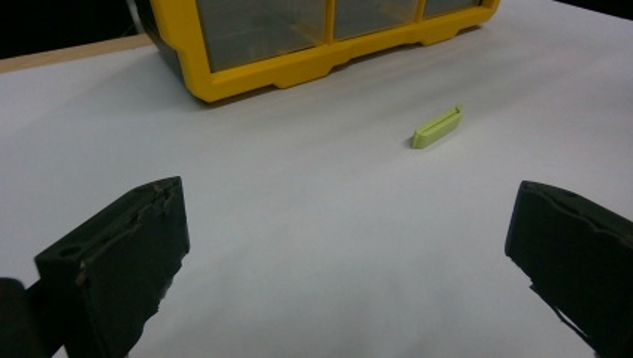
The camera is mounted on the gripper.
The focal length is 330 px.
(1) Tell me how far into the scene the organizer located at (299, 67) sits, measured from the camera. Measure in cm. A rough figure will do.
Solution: I'd estimate 29 cm.
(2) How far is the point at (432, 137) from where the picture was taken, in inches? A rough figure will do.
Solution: I'd say 10 in.
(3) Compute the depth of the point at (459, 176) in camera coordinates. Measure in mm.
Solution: Depth: 221 mm.
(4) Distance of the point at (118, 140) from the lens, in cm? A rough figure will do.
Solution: The camera is 24 cm from the point at (118, 140).
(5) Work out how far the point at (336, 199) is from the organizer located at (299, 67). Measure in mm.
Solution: approx 146 mm
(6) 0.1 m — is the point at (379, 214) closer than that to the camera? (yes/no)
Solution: no
